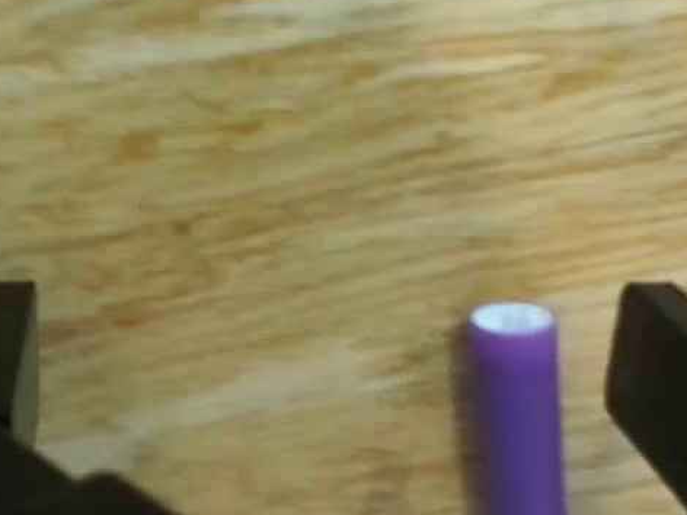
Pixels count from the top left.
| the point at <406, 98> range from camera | 9.2 in |
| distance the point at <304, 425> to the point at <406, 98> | 3.1 in |
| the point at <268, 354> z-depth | 9.8 in |
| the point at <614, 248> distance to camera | 9.9 in |
